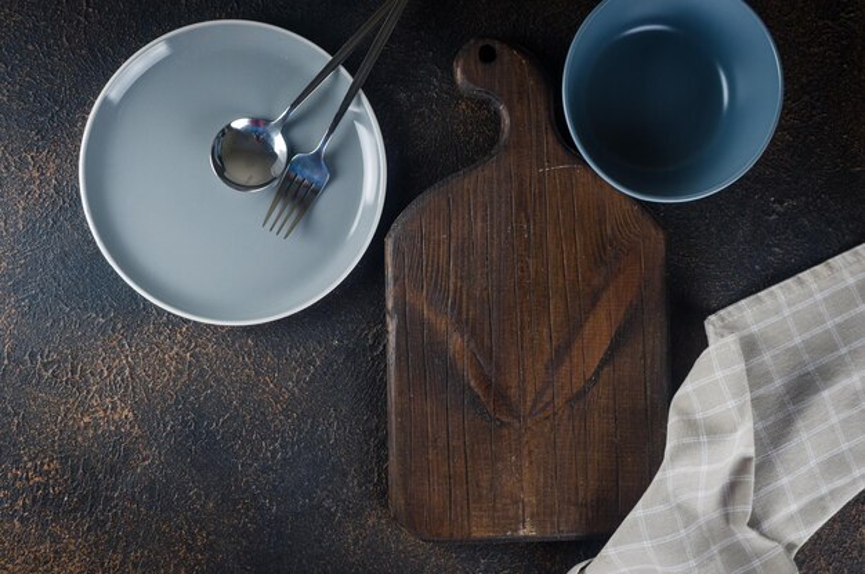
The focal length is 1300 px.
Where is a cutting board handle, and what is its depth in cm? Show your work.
Position in the image: (509, 91)
Edges: (470, 40), (571, 161)
Size in pixels = sqrt((571 - 470)^2 + (161 - 40)^2) = 158 px
True size: about 10.8 cm
Depth = focal length * true size / size in pixels = 1300 * 10.8 / 158 = 88.9 cm
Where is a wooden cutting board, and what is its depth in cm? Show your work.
Position in the image: (524, 335)
Edges: (520, 53), (524, 534)
Size in pixels = sqrt((524 - 520)^2 + (534 - 53)^2) = 481 px
True size: about 33.7 cm
Depth = focal length * true size / size in pixels = 1300 * 33.7 / 481 = 91.1 cm
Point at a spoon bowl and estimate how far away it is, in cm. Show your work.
Position in the image: (249, 154)
Edges: (216, 172), (282, 136)
Size in pixels = sqrt((282 - 216)^2 + (172 - 136)^2) = 75 px
True size: about 5.3 cm
Depth = focal length * true size / size in pixels = 1300 * 5.3 / 75 = 91.9 cm
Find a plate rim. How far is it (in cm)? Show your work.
Position in the image: (214, 318)
Edges: (90, 108), (366, 249)
Size in pixels = sqrt((366 - 90)^2 + (249 - 108)^2) = 310 px
True size: about 21.7 cm
Depth = focal length * true size / size in pixels = 1300 * 21.7 / 310 = 91.0 cm
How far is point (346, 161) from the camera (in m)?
0.916
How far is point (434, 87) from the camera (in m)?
0.932
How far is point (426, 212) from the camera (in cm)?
90.5
